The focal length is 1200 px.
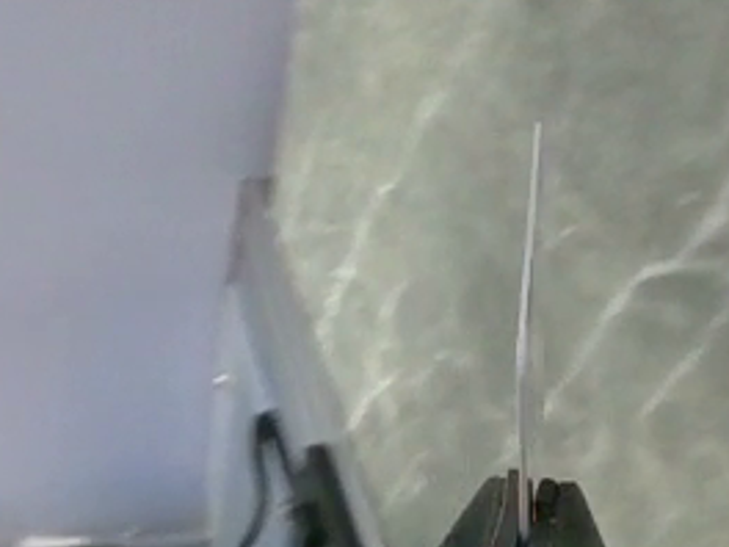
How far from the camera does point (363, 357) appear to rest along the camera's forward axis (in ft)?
1.71

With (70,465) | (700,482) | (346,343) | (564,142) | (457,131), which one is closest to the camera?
(700,482)

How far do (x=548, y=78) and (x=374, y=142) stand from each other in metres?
0.17

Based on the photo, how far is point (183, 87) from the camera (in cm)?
66.7

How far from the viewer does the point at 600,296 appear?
12.45 inches

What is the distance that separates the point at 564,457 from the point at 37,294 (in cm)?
46.1

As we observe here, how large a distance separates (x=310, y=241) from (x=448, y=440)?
0.639 ft

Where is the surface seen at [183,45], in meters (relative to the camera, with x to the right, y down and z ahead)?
(-0.089, -0.116, 0.651)

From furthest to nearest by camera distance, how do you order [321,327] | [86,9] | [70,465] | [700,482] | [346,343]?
1. [70,465]
2. [86,9]
3. [321,327]
4. [346,343]
5. [700,482]

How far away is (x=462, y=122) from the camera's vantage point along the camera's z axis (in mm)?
408

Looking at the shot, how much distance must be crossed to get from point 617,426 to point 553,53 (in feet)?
0.36

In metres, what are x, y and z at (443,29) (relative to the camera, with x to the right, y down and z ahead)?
(0.029, -0.085, 0.425)

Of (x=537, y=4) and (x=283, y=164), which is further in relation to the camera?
(x=283, y=164)

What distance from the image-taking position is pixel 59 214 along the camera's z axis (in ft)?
2.29

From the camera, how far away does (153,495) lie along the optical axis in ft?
2.82

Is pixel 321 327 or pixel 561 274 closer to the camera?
pixel 561 274

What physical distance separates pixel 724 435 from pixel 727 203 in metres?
0.05

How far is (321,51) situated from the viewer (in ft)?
1.88

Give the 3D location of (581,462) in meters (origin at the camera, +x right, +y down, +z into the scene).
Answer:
(0.060, 0.053, 0.327)

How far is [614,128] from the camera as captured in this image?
30.8 cm

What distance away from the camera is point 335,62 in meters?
0.55

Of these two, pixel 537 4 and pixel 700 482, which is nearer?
pixel 700 482

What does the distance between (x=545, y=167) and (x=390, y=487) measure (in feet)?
0.62
